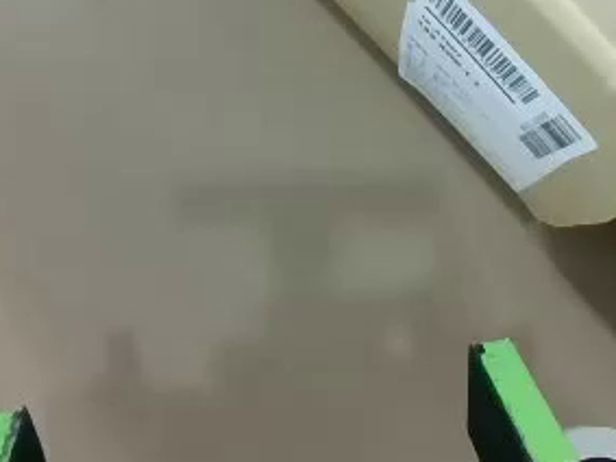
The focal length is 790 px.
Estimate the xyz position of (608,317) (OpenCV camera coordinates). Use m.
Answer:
(0.100, 0.030, 0.251)

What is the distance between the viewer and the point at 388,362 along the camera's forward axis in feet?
0.829

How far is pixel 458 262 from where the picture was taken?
25.3 centimetres

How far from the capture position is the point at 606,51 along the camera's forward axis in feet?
0.415

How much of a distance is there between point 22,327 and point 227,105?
0.102 meters

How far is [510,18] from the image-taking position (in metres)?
0.141

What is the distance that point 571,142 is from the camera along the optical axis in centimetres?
16.1

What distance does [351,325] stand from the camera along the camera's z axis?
0.253 metres

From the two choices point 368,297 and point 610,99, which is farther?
point 368,297

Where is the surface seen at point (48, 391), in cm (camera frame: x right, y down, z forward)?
(-8.6, 5.6, 25.4)

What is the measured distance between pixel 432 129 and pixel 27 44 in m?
0.141

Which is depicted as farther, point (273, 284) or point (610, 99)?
point (273, 284)

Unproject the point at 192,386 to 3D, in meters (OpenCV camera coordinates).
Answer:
(-0.037, 0.051, 0.254)

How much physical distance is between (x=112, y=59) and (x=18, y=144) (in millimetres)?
44

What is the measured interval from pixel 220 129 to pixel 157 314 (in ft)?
0.209

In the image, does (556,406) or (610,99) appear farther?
(556,406)

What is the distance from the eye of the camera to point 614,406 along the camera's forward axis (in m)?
0.251

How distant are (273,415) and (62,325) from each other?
0.249 ft

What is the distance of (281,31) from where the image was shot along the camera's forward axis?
255mm

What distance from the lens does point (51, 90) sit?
256 mm

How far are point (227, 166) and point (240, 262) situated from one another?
3.1cm
